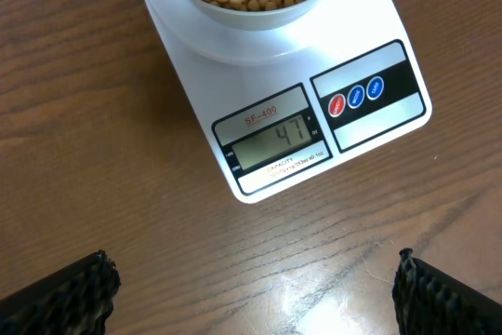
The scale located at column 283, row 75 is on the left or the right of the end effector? Right.
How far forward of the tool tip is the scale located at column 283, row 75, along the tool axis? Roughly 13.6 cm.
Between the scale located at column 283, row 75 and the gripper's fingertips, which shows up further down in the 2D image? The gripper's fingertips.
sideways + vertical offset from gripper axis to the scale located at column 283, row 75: Right by 1.7 cm, up by 3.9 cm.
